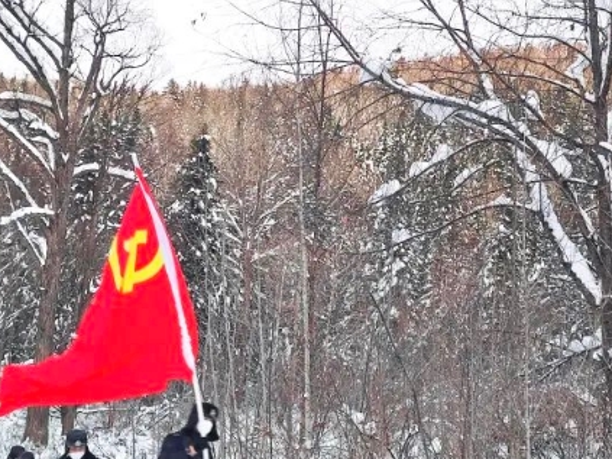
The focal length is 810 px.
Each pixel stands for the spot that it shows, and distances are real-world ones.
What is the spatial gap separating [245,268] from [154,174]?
30.8 ft

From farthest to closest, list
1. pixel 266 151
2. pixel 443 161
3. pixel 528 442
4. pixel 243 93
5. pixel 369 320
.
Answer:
pixel 369 320 > pixel 266 151 > pixel 243 93 > pixel 443 161 > pixel 528 442

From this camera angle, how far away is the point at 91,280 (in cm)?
2273

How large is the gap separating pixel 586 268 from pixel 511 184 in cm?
116

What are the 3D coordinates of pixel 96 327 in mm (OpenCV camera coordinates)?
(-1532, 728, 6118)

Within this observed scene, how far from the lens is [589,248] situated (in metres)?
8.20

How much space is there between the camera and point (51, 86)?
19.3 meters

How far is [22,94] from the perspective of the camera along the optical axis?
60.5ft

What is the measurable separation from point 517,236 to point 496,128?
111 centimetres

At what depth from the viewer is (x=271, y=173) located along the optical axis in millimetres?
14568

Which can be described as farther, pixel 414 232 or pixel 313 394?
pixel 313 394

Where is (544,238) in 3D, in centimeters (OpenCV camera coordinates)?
(265, 9, 887)

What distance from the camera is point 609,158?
7923 mm

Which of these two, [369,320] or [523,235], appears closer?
[523,235]

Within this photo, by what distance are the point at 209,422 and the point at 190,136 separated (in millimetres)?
31567

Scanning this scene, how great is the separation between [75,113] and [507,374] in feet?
43.4

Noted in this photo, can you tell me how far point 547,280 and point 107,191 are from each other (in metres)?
15.0

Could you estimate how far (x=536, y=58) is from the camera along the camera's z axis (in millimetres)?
8504

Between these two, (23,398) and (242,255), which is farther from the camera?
(242,255)

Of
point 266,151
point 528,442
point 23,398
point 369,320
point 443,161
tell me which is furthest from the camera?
point 369,320

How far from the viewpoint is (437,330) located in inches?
529

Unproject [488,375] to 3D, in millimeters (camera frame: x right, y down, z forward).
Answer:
(2314, 1854, 10108)

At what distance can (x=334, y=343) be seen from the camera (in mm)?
14295
